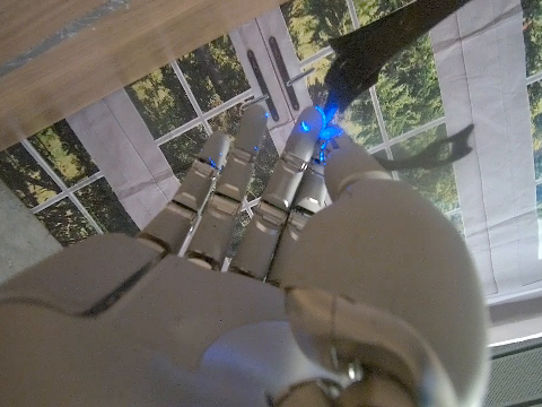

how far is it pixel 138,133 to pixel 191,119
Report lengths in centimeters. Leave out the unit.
12.0

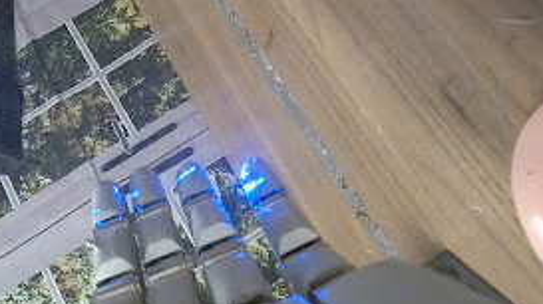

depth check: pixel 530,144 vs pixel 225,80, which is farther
pixel 225,80

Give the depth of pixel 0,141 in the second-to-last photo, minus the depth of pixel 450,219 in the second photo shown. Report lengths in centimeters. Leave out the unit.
23.8

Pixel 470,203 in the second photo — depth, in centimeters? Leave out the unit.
24.2

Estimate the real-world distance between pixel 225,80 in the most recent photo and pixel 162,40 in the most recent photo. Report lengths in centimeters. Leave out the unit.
22.5

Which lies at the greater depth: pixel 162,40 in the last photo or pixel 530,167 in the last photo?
pixel 162,40 in the last photo

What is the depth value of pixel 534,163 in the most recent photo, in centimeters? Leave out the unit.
19.0

